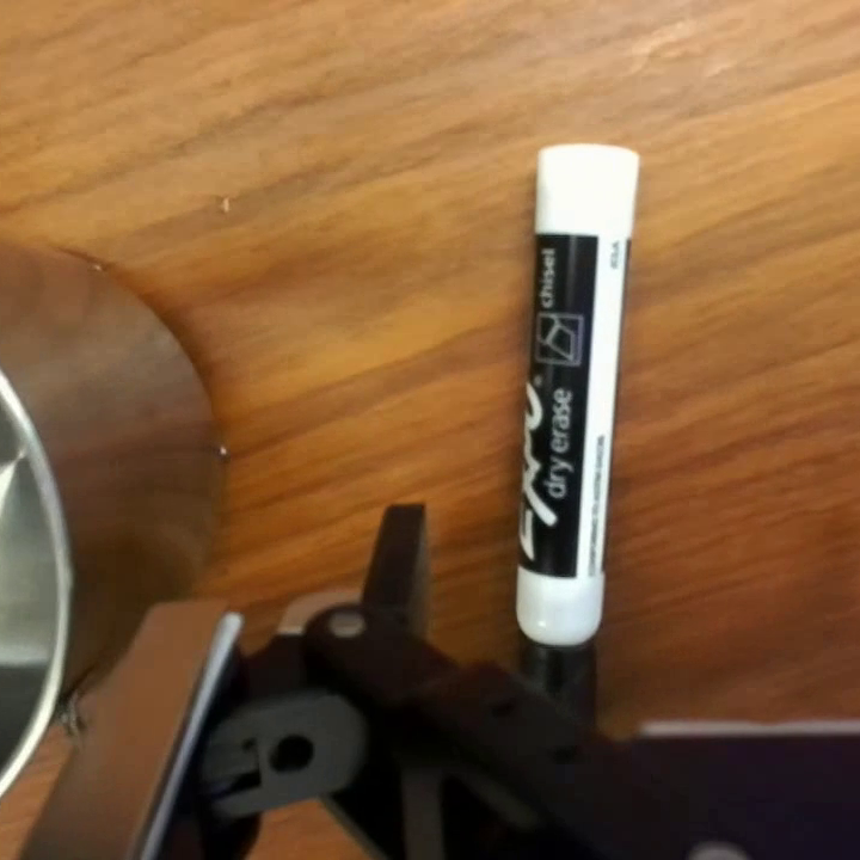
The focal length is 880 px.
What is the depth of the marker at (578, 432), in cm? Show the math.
Physical size ≈ 1.7 cm
Opposite edges: (524, 428), (613, 435)
Apparent size = √((613 − 524)² + (435 − 428)²) = 89 px
Depth = focal length × physical size / apparent size = 880 × 1.7 / 89 = 16.8 cm
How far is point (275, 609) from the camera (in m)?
0.187
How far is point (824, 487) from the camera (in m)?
0.180
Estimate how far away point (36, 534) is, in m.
0.185
